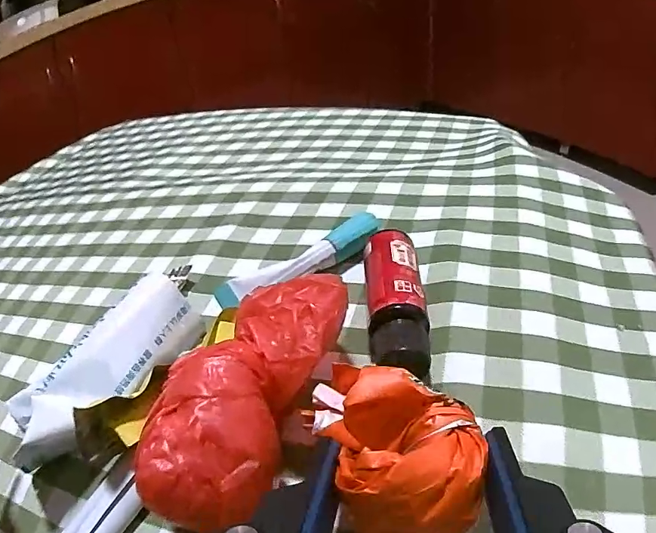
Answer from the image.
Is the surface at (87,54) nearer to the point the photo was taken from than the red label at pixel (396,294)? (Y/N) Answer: N.
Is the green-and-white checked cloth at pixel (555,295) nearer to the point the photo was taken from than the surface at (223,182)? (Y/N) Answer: Y.
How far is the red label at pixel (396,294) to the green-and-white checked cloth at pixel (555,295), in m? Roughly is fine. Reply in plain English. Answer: The straight-line distance between the red label at pixel (396,294) and the green-and-white checked cloth at pixel (555,295) is 0.07 m.
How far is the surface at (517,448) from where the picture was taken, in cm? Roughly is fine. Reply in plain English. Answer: The range from the camera to the surface at (517,448) is 13 cm.
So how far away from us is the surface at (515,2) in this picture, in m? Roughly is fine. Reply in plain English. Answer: The surface at (515,2) sits 1.43 m from the camera.
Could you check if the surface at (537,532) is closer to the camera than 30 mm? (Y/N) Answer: N.
